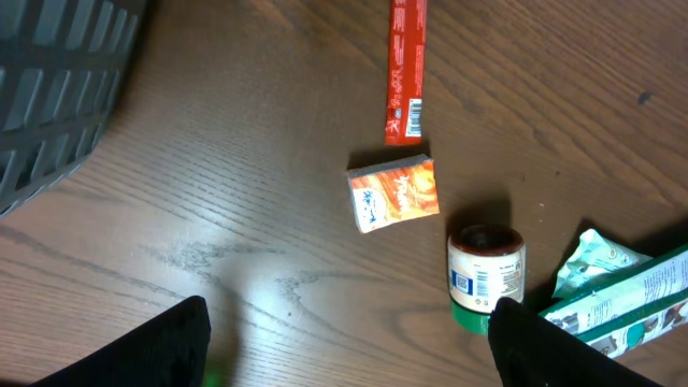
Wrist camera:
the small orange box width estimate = 7 cm
